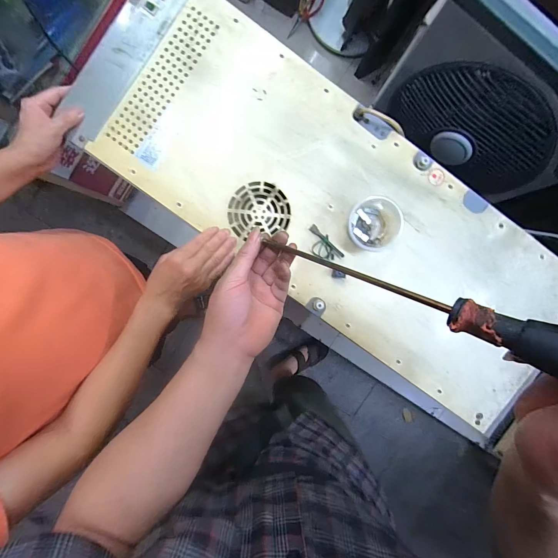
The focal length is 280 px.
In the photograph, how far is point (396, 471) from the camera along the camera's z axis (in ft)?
4.497

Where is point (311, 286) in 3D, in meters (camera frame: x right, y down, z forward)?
(0.052, 0.011, 0.451)

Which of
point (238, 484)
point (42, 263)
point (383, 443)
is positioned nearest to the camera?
point (238, 484)

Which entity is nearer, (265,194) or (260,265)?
(260,265)

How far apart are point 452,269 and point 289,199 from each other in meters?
0.293

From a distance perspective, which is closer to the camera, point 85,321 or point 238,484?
point 238,484

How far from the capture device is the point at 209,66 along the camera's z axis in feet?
1.417

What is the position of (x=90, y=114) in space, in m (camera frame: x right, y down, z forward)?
(-0.289, -0.251, 0.432)

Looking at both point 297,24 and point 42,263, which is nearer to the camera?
point 42,263

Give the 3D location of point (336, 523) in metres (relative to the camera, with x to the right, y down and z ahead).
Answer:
(0.058, 0.250, 0.288)

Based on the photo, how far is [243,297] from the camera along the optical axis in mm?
302

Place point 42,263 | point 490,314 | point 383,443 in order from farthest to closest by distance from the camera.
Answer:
point 383,443
point 42,263
point 490,314

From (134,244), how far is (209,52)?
3.596ft

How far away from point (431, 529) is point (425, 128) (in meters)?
1.641

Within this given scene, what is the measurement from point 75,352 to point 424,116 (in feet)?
2.374

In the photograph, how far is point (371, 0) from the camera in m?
1.000

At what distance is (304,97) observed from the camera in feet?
1.427

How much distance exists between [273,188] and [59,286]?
1.091 feet

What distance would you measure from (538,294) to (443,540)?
139.5 cm

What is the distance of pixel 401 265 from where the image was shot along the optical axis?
46.0 centimetres

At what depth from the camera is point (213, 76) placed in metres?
0.433

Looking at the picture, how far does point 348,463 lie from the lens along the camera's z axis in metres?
0.503

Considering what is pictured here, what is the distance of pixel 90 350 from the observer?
0.395 metres
